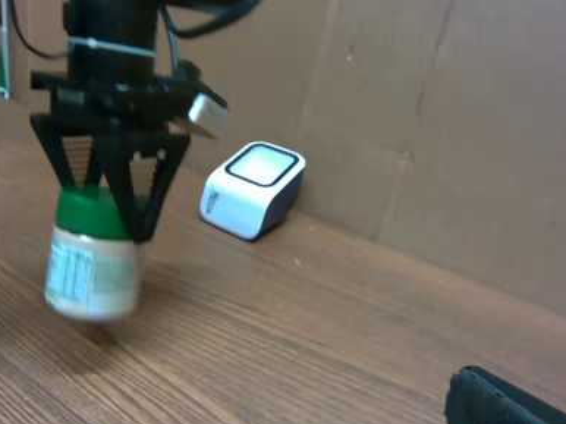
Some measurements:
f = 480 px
> Would swinging the camera right bring the green lid @ column 88, row 214 closer to the middle of the image?
no
> A person stands opposite the camera, facing it. Is 'reach left from the green lid @ column 88, row 214' the right advice for getting the white barcode scanner @ column 251, row 187?
yes
> Applying a synthetic depth-of-field filter focused right near the lens, which would lose more detail, the white barcode scanner @ column 251, row 187 or the green lid @ column 88, row 214?
the white barcode scanner
